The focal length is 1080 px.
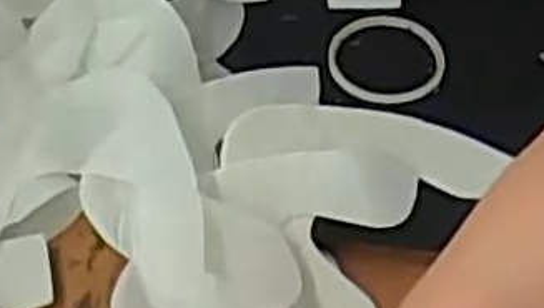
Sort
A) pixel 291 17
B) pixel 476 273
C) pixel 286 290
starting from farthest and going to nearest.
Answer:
pixel 291 17
pixel 286 290
pixel 476 273

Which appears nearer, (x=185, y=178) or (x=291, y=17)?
(x=185, y=178)

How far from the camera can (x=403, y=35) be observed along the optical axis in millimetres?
817

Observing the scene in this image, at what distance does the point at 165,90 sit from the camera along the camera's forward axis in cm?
74.8

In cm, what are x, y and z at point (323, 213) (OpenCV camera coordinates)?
(3.3, 3.9, 70.9)

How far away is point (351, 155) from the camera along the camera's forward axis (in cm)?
72.4

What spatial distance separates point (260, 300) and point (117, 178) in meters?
0.135

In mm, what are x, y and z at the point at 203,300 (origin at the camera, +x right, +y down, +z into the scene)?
(-42, 91, 667)

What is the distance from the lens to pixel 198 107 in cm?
75.2

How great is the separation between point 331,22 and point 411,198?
6.88 inches

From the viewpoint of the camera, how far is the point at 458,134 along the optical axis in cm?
75.7

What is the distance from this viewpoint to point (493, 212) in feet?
1.264

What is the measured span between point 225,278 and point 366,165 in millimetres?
128

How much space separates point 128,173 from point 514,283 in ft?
1.251

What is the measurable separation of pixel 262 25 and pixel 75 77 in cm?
14.8

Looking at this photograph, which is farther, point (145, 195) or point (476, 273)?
point (145, 195)

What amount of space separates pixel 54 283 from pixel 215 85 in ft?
0.601

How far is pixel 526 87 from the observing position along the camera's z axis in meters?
0.770

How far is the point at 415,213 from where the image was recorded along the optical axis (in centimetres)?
71.1

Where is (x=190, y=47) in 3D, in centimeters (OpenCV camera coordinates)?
(-5.9, -7.7, 78.0)

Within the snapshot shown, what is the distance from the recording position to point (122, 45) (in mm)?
769

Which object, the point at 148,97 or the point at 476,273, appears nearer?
the point at 476,273

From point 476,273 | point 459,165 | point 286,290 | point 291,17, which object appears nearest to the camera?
point 476,273
